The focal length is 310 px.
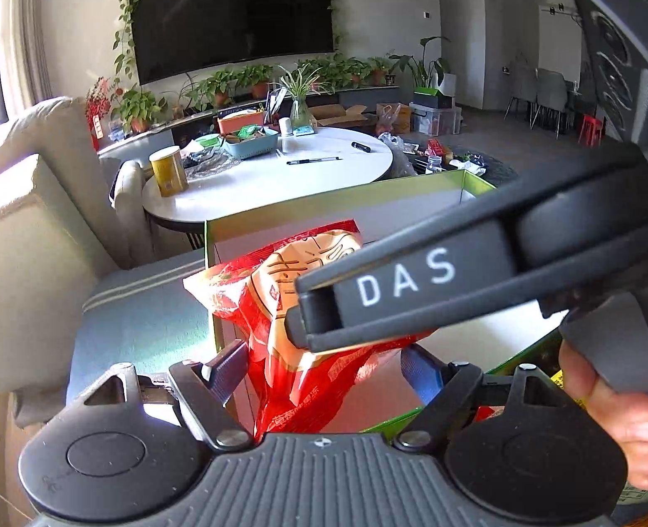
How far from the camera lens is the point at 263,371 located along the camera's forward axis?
0.436ft

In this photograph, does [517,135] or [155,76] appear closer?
[155,76]

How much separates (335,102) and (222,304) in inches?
97.51

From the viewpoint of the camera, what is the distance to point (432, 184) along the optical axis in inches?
11.67

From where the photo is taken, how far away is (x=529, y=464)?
0.042m

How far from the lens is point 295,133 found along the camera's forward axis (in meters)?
1.046

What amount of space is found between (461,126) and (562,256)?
10.817ft

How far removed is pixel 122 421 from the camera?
0.056m

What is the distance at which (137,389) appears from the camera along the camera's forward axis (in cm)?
7.2

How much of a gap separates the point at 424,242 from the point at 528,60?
5.489 m

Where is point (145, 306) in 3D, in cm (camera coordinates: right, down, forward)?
(-17.1, 4.0, 26.3)

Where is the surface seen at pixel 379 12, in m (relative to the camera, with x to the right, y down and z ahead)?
(0.505, -2.303, 2.138)

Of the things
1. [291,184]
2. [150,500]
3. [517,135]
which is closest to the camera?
[150,500]

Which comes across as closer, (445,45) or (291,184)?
(291,184)

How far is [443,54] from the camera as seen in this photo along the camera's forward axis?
2.896 metres

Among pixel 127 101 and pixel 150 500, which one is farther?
pixel 127 101

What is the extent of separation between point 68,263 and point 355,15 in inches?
112.59

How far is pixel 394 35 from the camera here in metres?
2.336

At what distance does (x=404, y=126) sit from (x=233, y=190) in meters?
2.193

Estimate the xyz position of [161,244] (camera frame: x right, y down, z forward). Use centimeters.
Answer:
(-39.7, -4.8, 69.0)

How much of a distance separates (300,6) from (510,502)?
272.5cm

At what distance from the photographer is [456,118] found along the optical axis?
95.92 inches

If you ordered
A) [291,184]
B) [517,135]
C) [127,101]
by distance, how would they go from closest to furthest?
1. [291,184]
2. [127,101]
3. [517,135]
